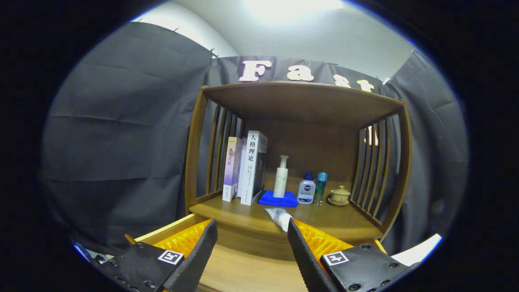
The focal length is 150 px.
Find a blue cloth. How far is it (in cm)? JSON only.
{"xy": [287, 202], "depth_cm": 47.1}
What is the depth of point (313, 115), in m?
0.481
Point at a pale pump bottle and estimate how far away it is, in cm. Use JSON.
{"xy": [282, 173], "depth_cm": 52.7}
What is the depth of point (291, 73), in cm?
103.4
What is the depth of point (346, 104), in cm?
32.1
